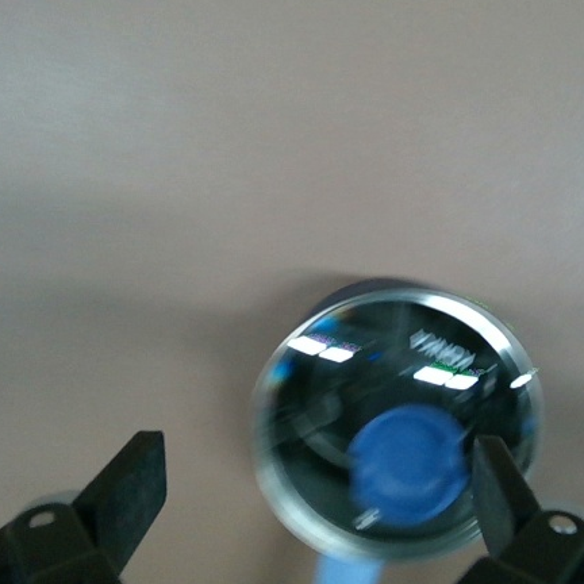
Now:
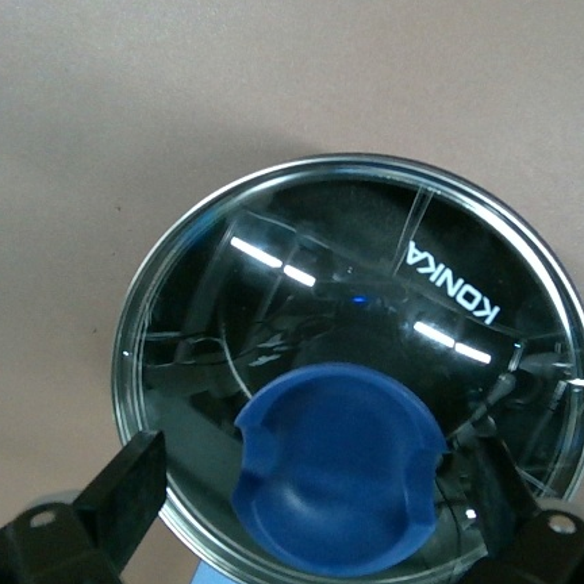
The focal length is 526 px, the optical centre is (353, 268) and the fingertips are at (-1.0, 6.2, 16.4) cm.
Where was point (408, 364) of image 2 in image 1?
[428, 399]
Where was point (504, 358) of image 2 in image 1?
[481, 383]
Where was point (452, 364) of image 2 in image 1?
[451, 394]
